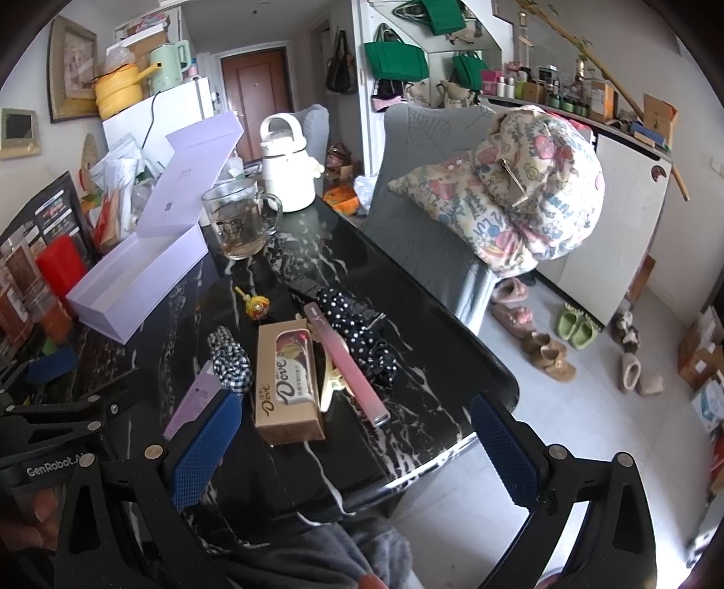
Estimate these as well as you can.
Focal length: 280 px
estimated 3D distance, the point at column 583, row 301 to the point at column 245, row 115: 4234 millimeters
depth of the point at column 245, row 115: 2954 millimeters
range to the point at column 151, row 256: 462 millimeters
the point at column 472, row 513 or the point at column 589, row 231 in front: the point at column 589, row 231
lens-to-point at column 397, row 88 distance: 1552 millimeters
